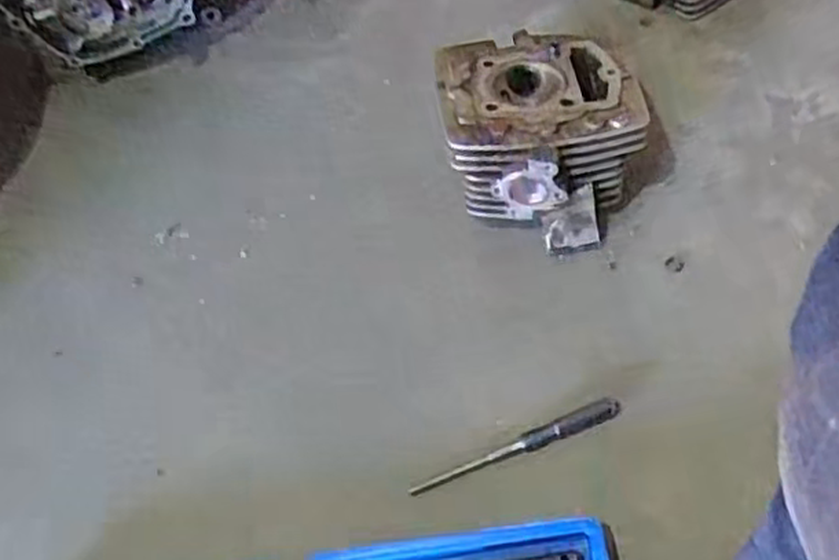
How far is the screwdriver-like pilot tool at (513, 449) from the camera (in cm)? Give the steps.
Edges: (411, 488), (620, 403)
Physical span parallel to the image plane: about 15.9 cm
Apparent span = sqrt((620 - 411)^2 + (488 - 403)^2) = 226 px
Focal length: about 810 px
Depth = focal length * physical span / apparent span = 810 * 15.9 / 226 = 57.0 cm
